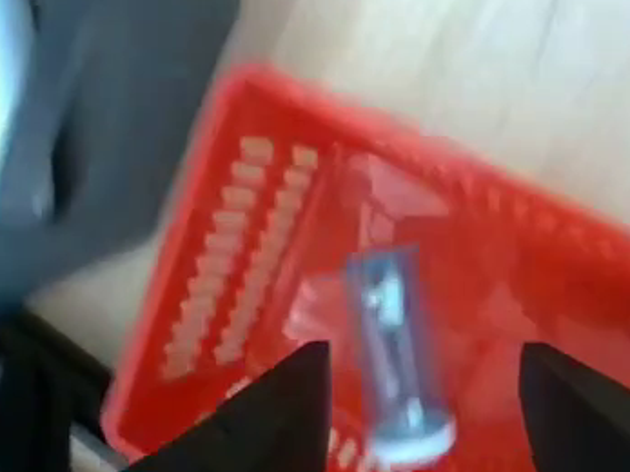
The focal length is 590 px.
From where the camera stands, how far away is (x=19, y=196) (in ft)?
0.669

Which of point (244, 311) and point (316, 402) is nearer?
point (316, 402)

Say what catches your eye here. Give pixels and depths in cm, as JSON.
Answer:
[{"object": "single white roll", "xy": [391, 354], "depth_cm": 20.7}]

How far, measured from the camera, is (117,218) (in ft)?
0.740

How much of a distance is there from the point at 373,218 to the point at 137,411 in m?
0.101

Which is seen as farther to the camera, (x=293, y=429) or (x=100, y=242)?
(x=100, y=242)

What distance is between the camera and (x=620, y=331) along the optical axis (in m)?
0.197

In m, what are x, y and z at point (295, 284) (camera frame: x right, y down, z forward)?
(-0.007, 0.018, 0.224)

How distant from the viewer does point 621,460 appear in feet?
0.217

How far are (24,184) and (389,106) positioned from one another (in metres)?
0.124

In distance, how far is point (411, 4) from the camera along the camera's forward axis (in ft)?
0.642

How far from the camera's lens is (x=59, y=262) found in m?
0.222

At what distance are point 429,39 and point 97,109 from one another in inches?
4.36

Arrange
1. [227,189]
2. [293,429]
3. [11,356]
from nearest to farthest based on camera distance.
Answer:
[293,429] → [227,189] → [11,356]

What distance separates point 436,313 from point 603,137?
83 mm

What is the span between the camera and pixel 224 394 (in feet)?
0.725

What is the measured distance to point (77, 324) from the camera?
10.24 inches

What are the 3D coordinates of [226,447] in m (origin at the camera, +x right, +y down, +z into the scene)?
(-0.010, 0.024, 0.066)
